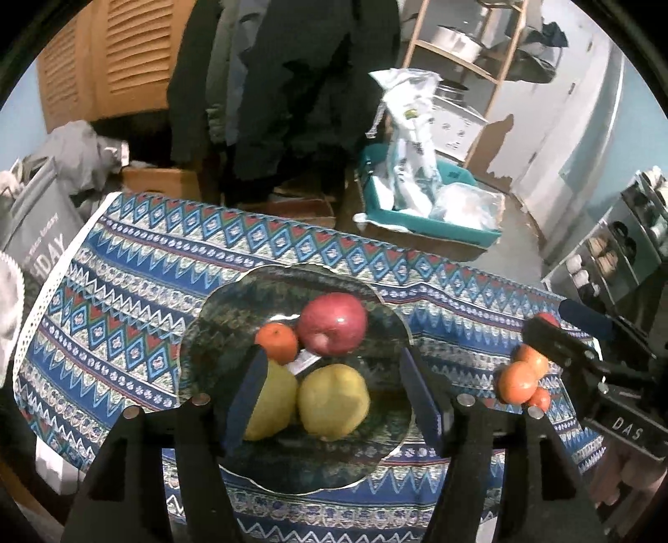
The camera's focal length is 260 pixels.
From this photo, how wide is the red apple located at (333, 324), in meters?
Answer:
0.074 m
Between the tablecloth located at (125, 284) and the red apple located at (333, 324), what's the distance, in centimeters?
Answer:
28.9 cm
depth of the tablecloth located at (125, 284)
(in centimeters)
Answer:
26.9 cm
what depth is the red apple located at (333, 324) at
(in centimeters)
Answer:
24.7 cm
